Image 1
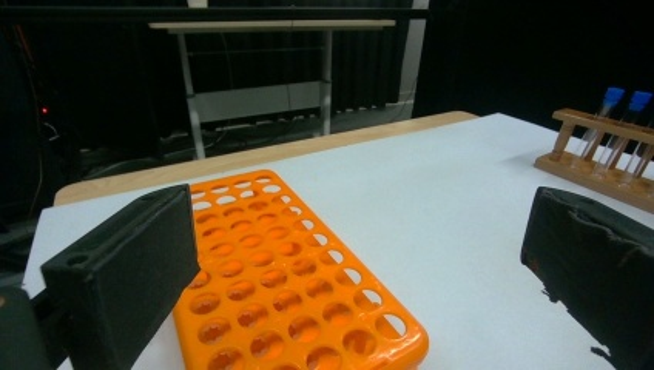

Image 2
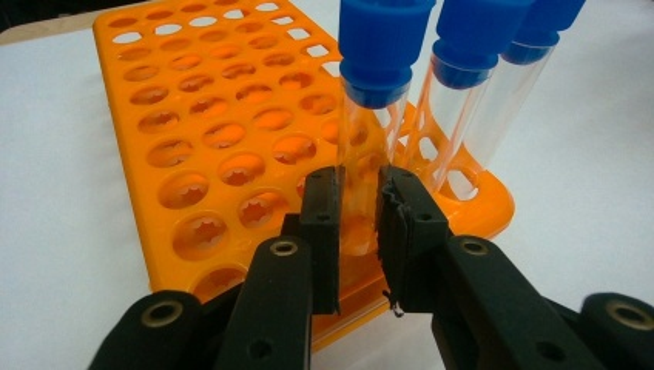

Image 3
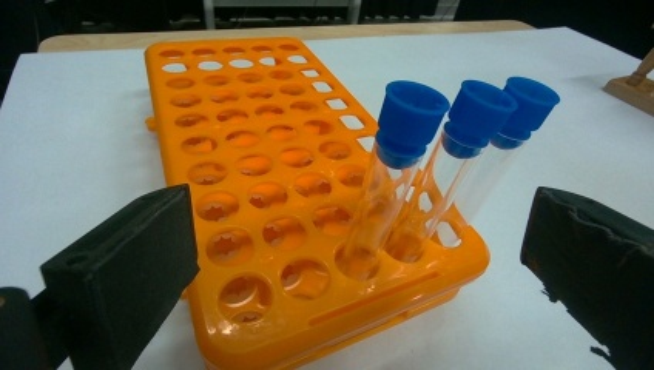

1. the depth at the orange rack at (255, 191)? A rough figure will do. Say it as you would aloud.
One hundred fifty-seven millimetres
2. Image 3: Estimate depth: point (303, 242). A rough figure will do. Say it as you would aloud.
One hundred forty millimetres
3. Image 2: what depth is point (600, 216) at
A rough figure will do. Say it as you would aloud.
One hundred seventy-four millimetres
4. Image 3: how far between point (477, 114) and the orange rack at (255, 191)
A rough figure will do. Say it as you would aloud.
One hundred two millimetres
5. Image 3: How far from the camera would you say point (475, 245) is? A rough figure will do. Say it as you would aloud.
One hundred forty-eight millimetres
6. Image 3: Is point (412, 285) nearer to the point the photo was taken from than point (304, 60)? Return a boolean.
True
